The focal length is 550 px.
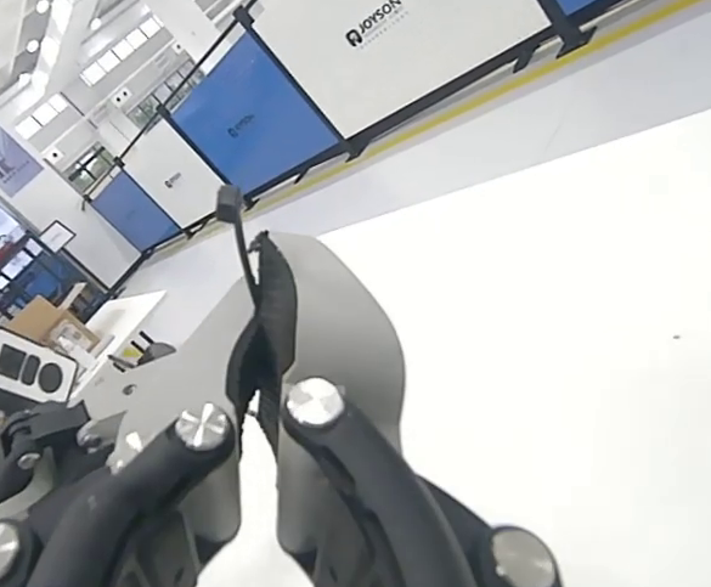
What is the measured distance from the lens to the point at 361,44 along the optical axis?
2758mm

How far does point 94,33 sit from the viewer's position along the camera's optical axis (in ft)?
18.289

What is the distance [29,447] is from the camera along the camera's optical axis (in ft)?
0.690

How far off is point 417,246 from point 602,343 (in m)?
0.263

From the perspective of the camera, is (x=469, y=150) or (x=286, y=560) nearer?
(x=286, y=560)

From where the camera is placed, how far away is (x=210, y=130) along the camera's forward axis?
12.175 feet

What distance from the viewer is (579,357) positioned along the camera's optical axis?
1.152 feet

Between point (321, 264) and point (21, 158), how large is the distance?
4.644m

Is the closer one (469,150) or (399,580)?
(399,580)

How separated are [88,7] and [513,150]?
17.833 ft

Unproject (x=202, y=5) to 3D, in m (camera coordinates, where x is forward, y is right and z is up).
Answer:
(5.692, -1.724, 3.209)

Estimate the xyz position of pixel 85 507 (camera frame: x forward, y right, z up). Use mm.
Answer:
(71, -37, -29)

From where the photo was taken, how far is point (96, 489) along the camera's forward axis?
0.243ft

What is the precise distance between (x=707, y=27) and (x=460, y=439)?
1.948 m

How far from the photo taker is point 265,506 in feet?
1.466

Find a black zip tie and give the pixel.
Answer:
(231, 214)

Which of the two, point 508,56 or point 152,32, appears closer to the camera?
point 508,56

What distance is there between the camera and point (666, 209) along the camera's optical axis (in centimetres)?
38.7
